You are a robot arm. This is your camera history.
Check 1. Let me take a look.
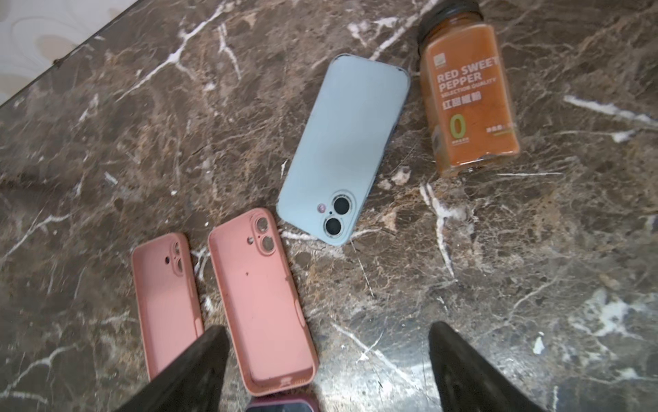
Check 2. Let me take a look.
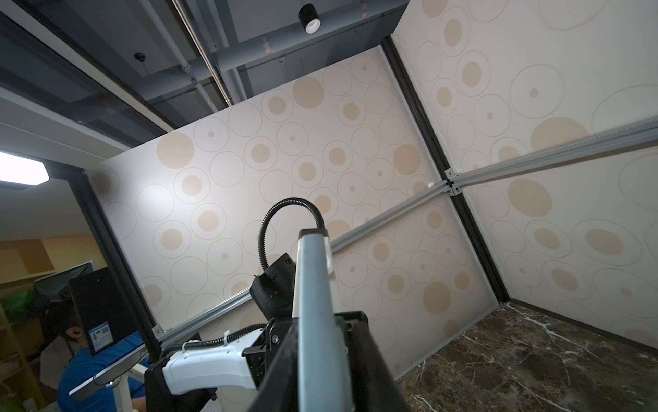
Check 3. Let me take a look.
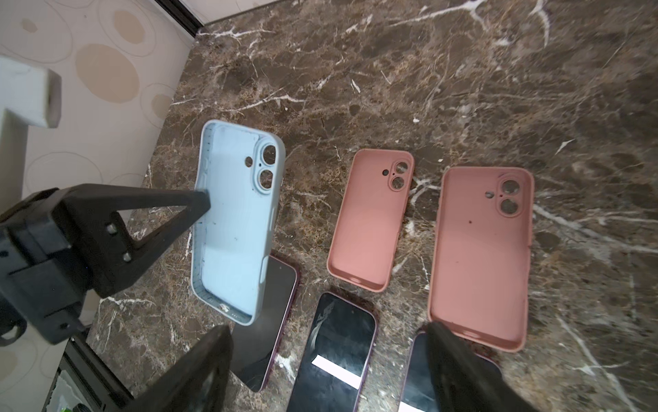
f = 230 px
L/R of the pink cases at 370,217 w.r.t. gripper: right
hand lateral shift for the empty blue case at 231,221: left: 3.1 inches
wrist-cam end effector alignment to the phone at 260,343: left: 3.4 inches and down: 7.6 inches
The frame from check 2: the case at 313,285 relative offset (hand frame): left: 0.2 inches, up: 1.1 inches and back: 0.1 inches
